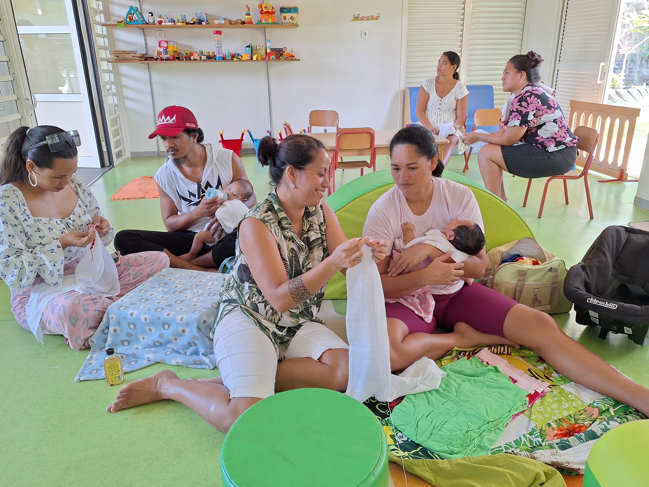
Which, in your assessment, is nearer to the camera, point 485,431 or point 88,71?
point 485,431

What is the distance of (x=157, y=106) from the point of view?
7202mm

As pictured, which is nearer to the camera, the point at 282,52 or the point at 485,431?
the point at 485,431

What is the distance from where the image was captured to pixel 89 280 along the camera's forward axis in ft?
8.12

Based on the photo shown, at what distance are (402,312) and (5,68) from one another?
4.03 meters

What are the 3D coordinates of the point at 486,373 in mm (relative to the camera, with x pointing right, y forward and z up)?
(724, 2069, -581)

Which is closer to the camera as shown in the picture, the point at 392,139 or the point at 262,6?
the point at 392,139

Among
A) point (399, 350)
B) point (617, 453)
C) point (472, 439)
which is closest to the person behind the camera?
point (617, 453)

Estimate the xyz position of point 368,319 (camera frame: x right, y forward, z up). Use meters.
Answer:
(0.17, 1.78, -0.29)

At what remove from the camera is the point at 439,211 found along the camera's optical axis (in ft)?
7.38

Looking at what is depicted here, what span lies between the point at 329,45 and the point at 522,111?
396 cm

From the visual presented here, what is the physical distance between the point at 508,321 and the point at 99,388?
1.90 meters

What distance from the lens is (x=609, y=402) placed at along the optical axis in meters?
1.86

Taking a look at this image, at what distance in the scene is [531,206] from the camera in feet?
15.5

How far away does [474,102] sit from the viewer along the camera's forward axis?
7.23 meters

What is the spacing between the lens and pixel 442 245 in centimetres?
214

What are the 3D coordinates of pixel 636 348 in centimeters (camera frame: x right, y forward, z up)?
(158, 234, -53)

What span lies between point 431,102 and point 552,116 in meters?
1.74

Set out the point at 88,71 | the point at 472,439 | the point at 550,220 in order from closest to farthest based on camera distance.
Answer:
1. the point at 472,439
2. the point at 550,220
3. the point at 88,71

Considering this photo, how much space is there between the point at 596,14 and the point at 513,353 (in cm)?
562

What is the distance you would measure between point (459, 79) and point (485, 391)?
4.83 m

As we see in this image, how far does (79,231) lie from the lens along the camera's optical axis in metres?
2.51

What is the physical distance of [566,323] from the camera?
2.59 meters
